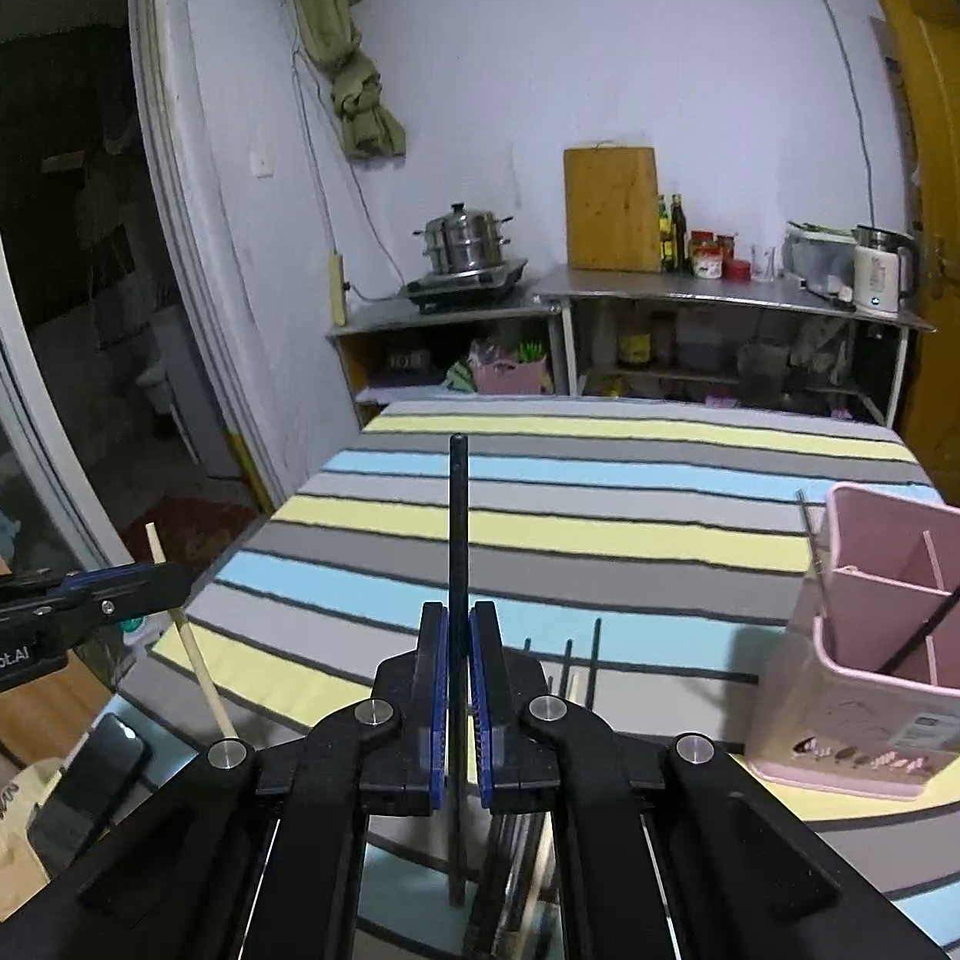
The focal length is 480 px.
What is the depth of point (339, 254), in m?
1.309
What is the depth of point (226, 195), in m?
0.968
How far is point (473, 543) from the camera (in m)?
0.416
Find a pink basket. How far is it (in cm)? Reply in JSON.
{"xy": [504, 376], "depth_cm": 129.3}
